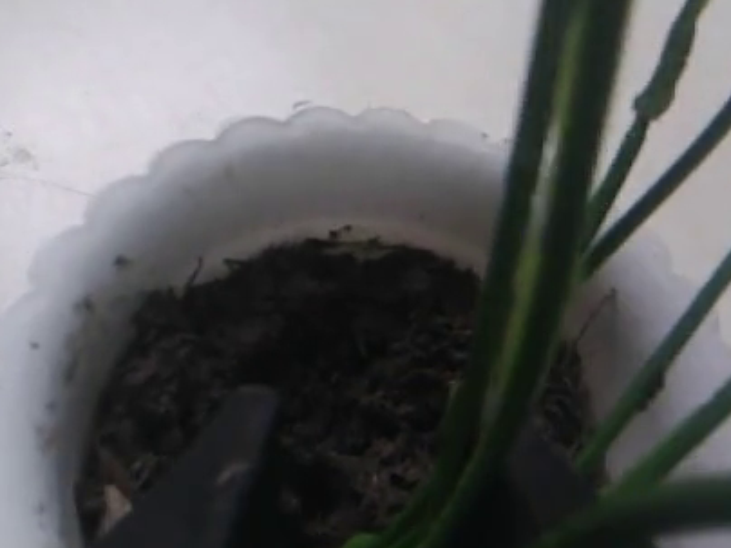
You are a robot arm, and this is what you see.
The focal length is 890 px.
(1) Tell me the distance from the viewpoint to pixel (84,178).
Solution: Looks like 22.6 cm.
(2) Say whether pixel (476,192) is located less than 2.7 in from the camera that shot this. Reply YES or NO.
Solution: NO
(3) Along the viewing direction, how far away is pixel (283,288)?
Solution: About 15.5 cm from the camera.
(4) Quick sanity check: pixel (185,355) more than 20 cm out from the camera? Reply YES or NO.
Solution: NO
